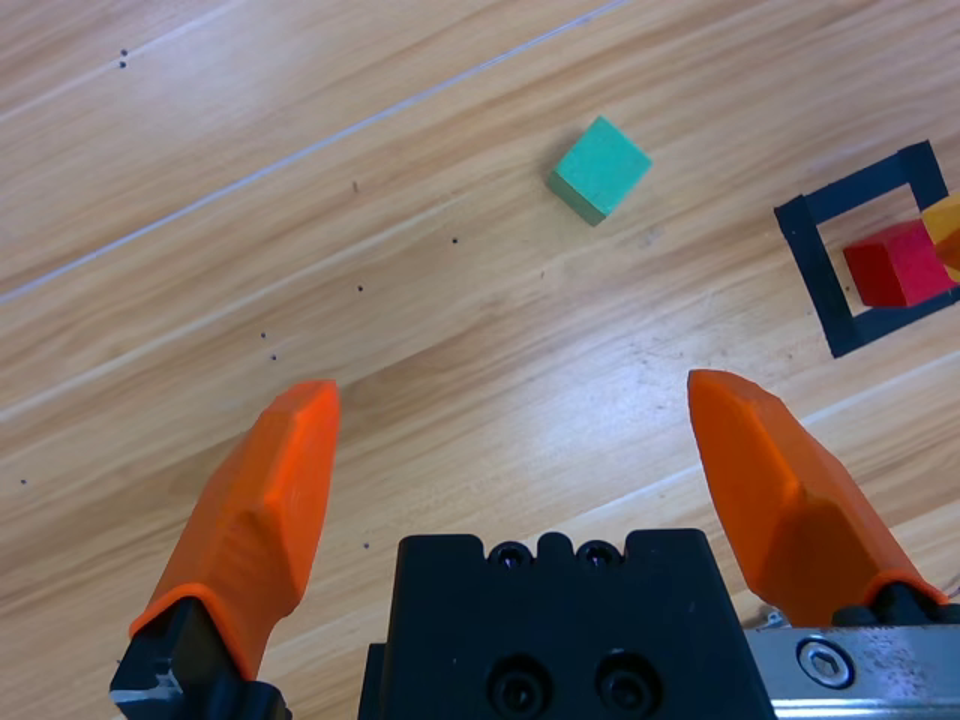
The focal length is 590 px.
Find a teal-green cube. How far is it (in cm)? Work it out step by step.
Location: (600, 168)
Edges: (572, 147), (625, 195)
Span in the image = √((625 − 572)² + (195 − 147)²) = 72 px
Actual span ≈ 4.0 cm
Depth = focal length × actual span / span in the image = 590 × 4.0 / 72 = 32.8 cm
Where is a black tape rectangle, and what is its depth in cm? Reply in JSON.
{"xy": [804, 245], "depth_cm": 36.7}
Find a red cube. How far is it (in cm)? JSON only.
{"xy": [896, 263], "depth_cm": 32.5}
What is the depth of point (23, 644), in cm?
39.5
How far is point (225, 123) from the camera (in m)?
0.366
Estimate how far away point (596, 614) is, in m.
0.068
